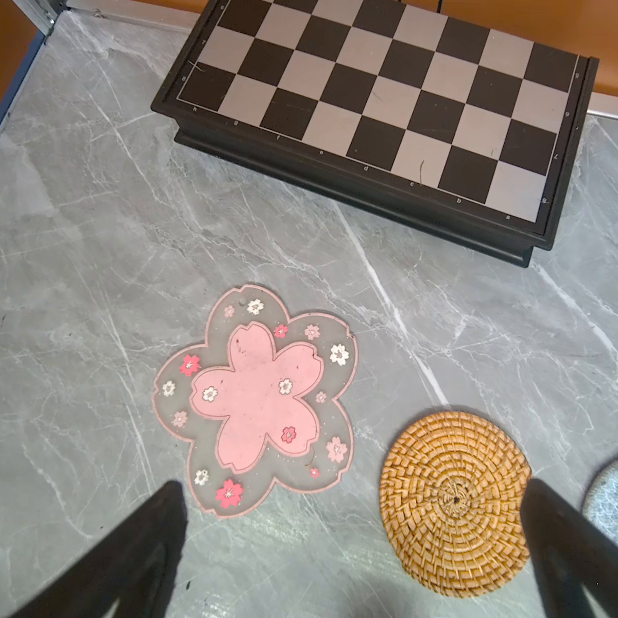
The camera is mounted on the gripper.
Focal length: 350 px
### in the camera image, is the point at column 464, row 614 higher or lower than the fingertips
The point at column 464, row 614 is lower in the camera image.

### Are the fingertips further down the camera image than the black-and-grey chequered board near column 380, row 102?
Yes.

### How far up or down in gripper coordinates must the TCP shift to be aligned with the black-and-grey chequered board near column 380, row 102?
You'd move 3.8 inches up.

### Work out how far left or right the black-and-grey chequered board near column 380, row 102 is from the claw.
Approximately 0.8 inches right.

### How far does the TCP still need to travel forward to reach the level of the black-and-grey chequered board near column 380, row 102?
About 9.5 inches, forward only.

